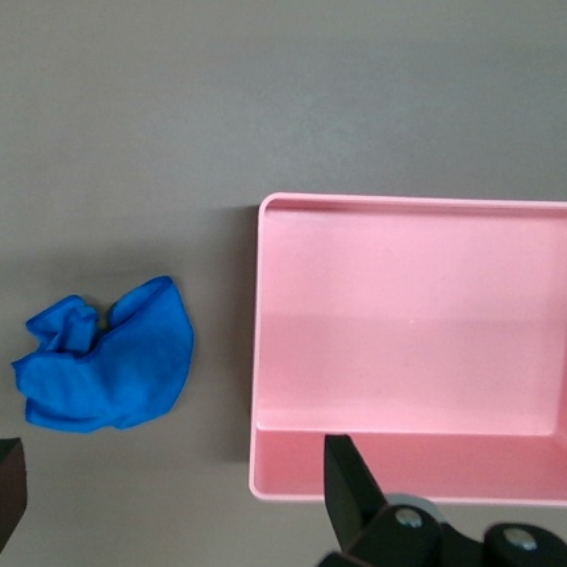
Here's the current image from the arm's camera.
Query: Which thirds line could the cloth at (90,379) reach without crossing the centre of the frame: left or right? Format: JSON
Result: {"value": "left"}
Query: Suppose the lens faces north horizontally: is the cloth at (90,379) more to the west or east of the image centre? Format: JSON
Result: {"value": "west"}
